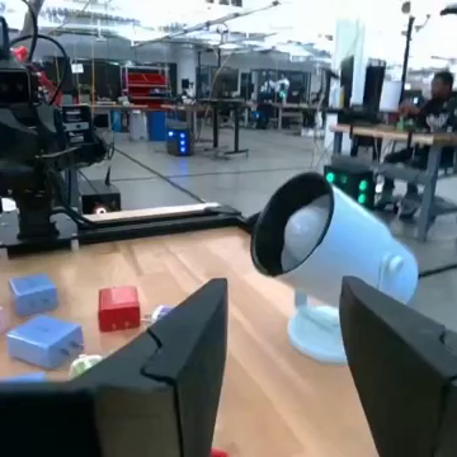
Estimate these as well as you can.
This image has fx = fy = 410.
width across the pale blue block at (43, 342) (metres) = 0.050
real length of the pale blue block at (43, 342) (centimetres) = 7.1
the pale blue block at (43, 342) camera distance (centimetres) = 39.4
